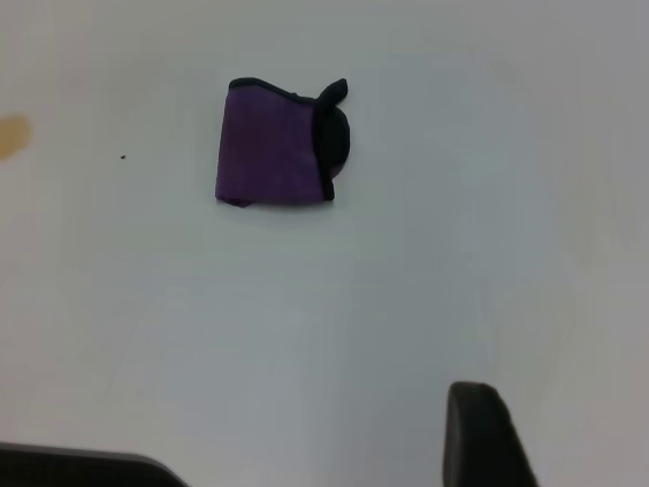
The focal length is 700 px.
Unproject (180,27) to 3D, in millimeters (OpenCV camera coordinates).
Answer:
(-140, -210, 677)

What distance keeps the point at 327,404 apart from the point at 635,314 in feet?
0.795

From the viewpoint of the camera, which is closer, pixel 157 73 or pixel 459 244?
pixel 459 244

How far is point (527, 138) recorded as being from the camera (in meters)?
0.621

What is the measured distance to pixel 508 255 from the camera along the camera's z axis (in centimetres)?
55.7

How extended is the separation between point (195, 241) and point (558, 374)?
28.8cm

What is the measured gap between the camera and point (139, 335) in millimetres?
505

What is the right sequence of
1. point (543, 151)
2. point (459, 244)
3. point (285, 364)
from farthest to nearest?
point (543, 151) > point (459, 244) > point (285, 364)

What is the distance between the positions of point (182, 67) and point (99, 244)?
0.655 feet

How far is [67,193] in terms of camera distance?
0.568 m

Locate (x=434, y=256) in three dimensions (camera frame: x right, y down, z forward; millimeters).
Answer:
(86, 10, 553)

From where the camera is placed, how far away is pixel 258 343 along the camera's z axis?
1.661 feet

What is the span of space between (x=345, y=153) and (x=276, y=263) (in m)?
0.123

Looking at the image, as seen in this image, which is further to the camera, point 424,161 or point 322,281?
point 424,161

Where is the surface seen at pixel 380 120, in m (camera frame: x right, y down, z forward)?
(0.050, -0.110, 0.626)

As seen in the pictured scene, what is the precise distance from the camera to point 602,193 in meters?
0.593

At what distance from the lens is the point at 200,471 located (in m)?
0.457

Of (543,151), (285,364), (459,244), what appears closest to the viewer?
(285,364)

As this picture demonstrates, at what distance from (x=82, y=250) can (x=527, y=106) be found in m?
0.406

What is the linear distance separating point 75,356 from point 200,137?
0.709 ft

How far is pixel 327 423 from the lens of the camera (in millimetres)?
478

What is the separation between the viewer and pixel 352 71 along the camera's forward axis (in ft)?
2.150
